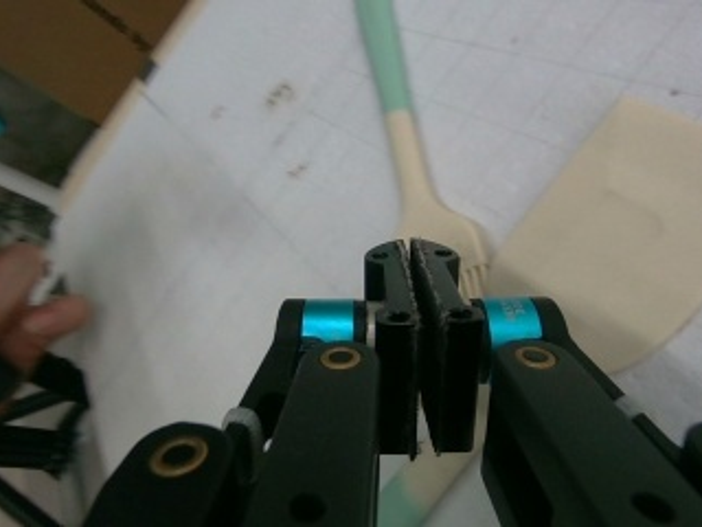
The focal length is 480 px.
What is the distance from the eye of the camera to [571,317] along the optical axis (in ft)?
0.356

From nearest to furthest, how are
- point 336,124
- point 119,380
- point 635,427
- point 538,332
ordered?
point 635,427, point 538,332, point 336,124, point 119,380

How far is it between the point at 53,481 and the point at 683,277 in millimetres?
1750

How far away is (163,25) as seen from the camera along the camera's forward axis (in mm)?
1571

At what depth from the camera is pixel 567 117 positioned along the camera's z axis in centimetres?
12.9

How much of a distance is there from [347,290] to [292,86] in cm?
12.1

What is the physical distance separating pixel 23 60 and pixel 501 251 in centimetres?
178.8

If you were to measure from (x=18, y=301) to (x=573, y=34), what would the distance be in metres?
0.243

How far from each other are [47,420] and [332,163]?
1.680 m

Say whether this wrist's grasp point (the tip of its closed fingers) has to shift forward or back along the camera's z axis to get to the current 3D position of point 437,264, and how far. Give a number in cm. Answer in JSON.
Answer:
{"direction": "back", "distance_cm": 2.5}

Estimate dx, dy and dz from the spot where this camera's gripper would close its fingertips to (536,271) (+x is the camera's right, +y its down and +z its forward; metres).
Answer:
(0.036, -0.004, 0.006)

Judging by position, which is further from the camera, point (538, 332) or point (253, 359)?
point (253, 359)

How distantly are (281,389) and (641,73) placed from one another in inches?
4.71

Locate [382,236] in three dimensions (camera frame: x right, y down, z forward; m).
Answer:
(0.010, -0.009, 0.154)

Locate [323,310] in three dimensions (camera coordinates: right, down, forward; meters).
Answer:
(-0.005, 0.008, 0.084)

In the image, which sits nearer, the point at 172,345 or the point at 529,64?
the point at 529,64

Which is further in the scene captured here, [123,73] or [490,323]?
[123,73]

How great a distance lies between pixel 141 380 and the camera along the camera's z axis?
208mm

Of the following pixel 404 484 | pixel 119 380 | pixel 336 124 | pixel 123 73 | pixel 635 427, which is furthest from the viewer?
pixel 123 73

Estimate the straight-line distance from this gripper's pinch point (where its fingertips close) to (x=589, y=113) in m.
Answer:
0.072

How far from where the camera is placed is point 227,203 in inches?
8.71

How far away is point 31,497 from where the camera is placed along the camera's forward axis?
53.18 inches

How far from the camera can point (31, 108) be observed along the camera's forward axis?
7.277 feet

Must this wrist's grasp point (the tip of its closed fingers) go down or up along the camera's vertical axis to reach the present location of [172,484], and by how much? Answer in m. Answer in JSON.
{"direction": "down", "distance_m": 0.017}

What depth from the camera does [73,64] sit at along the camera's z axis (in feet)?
4.951

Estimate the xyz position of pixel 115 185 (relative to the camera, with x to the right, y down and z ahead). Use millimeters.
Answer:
(-158, -52, 320)

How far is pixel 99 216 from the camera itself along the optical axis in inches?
12.40
